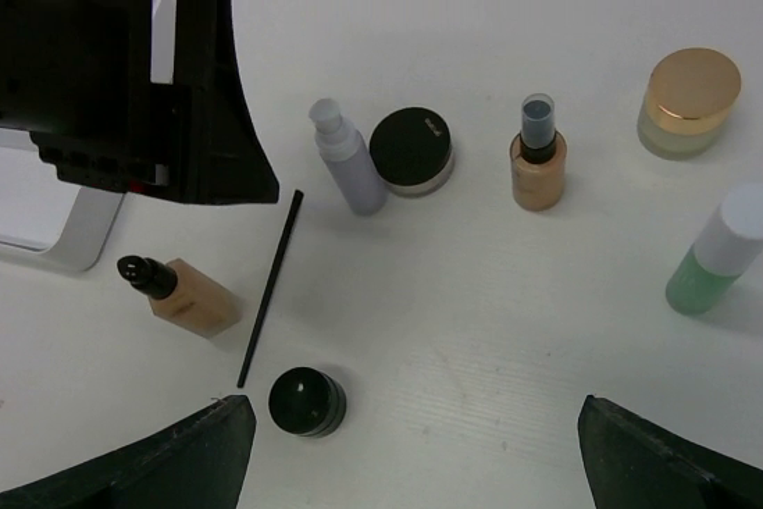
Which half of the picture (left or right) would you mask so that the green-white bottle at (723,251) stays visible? Left.
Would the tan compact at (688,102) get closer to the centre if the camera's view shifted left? No.
